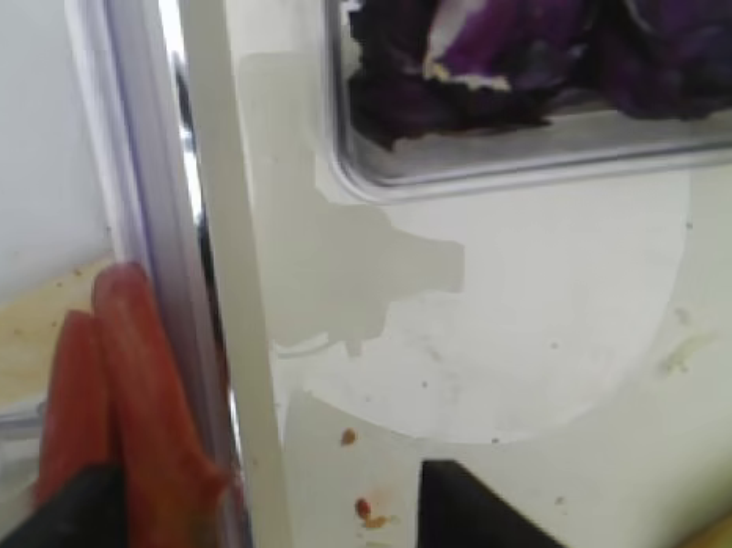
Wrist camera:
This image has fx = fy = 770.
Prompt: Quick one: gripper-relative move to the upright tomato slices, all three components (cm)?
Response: Roughly 2.0 centimeters to the left, 1.1 centimeters down and 1.6 centimeters forward.

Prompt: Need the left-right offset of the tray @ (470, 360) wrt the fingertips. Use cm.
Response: About 4.8 centimeters to the right, I think.

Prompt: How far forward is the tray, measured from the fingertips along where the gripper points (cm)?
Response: Something like 6.5 centimeters.

